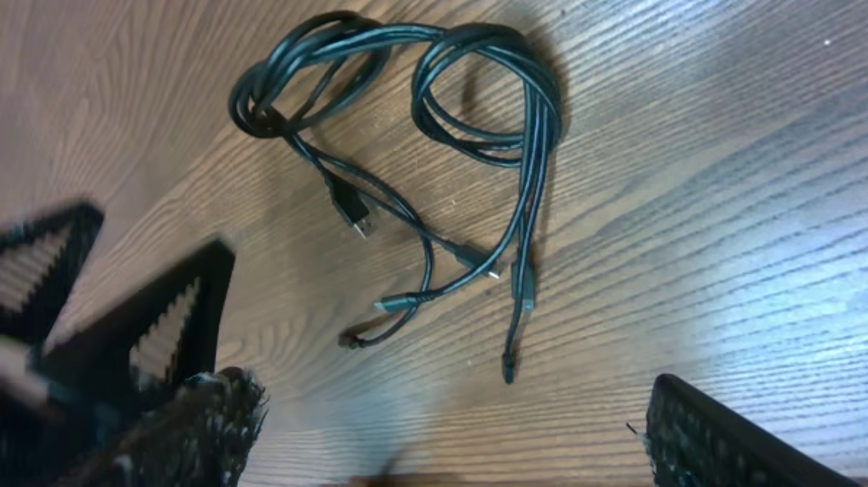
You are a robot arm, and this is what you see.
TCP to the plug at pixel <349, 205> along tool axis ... 0.232 m.
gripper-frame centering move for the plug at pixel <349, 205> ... 0.078 m to the left, 0.054 m down.
